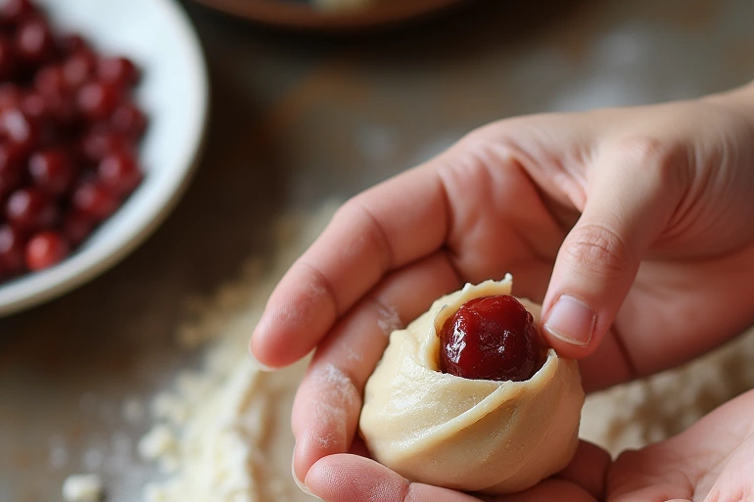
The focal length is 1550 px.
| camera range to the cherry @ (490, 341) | 40.4 cm |
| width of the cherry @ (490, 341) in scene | 2.6 cm |
